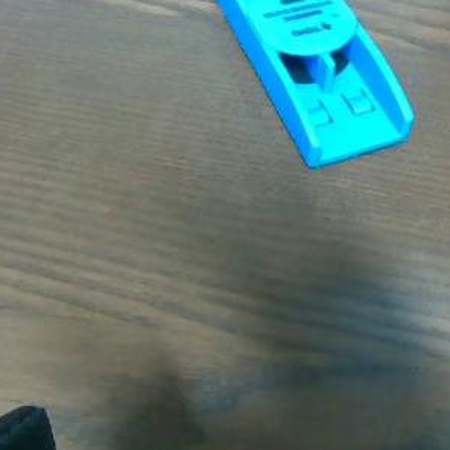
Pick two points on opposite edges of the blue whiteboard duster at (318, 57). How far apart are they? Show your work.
Physical span ≈ 5.4 cm
Opposite edges: (264, 87), (365, 31)
Span in pixels = √((365 − 264)² + (87 − 31)²) = 115 px
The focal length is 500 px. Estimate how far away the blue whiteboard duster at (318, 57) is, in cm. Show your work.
Distance from the camera = focal length × physical span ÷ span in pixels = 500 × 5.4 ÷ 115 = 23.5 cm
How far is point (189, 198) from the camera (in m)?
0.214
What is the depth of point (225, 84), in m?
0.247
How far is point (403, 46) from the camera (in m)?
0.268
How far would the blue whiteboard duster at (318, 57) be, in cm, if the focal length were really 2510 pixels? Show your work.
Distance from the camera = focal length × physical span ÷ span in pixels = 2510 × 5.4 ÷ 115 = 117.9 cm
